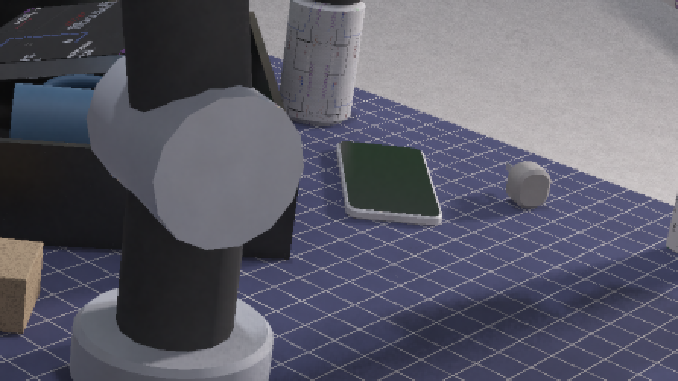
what is distance of pixel (78, 91) to the camera Measured from the camera, pixel (78, 91) is 1.083 m away.
Which of pixel (511, 157) and pixel (152, 166) is the camera farther from? Between pixel (511, 157) and pixel (152, 166), the more distant from the lens is pixel (511, 157).
Where along the depth axis is the jar at (323, 47), counting from the camera? The camera is separated from the jar at (323, 47) by 1.303 m.
Now find how far pixel (32, 144) is from the charger at (528, 184). Measured in 3D, the distance from the charger at (528, 184) to pixel (32, 144) is 0.416 m.
Is pixel (361, 111) or the charger at (528, 184) the nearer one? Looking at pixel (361, 111) and the charger at (528, 184), what sits nearer the lens is the charger at (528, 184).
If I'm looking through this camera, how far away is pixel (32, 144)? From the lens, pixel (32, 144) is about 0.995 m away.
